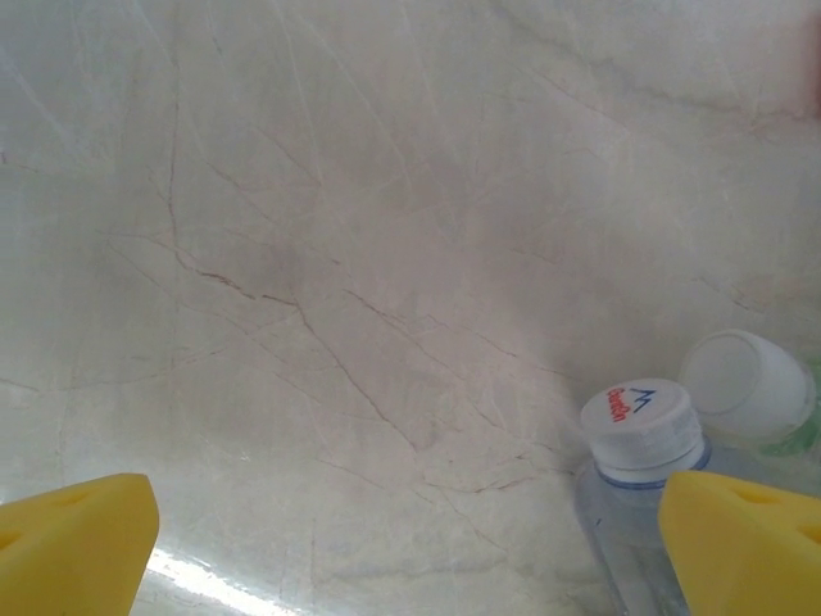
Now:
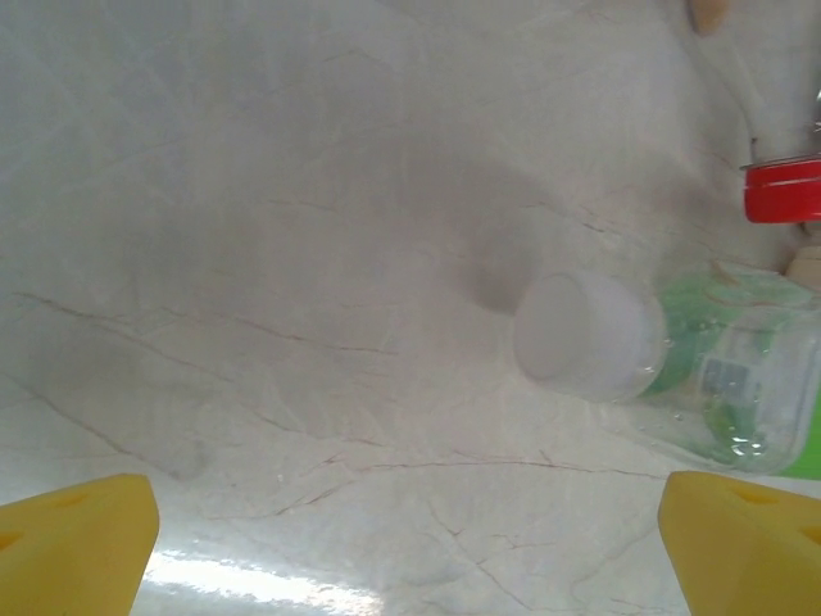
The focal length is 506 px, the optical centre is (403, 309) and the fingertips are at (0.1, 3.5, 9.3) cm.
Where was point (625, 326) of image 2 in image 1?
[787, 384]
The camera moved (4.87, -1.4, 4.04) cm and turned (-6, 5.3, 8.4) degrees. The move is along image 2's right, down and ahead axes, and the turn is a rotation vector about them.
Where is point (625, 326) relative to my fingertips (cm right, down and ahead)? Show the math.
Match in image 1: (787, 384)
Lens distortion: small
Without the rotation = (787, 384) rotated by (6, -5.3, -8.4) degrees = (719, 278)
Disparity in x = 719 - 625 = 94 px
Pixels from centre = 719 - 403 = 316 px
Depth = (focal length * move right - pixels from centre * move ahead) / disparity = (506 * 4.87 - 316 * 4.04) / 94 = (2464.22 - 1276.64) / 94 = 1187.58 / 94 = 12.6 cm
Right of the camera = (x - centre x) * depth / focal length = (625 - 403) * 12.6 / 506 = 5.5 cm
Down from the camera = (y - centre y) * depth / focal length = (326 - 309) * 12.6 / 506 = 0.4 cm
From the fingertips = (right, down, depth) - fingertips = (5.5, 0.4, 12.6) - (0.1, 3.5, 9.3) = (5.4, -3.1, 3.3) cm
Would closing now pinch that exact spot? no
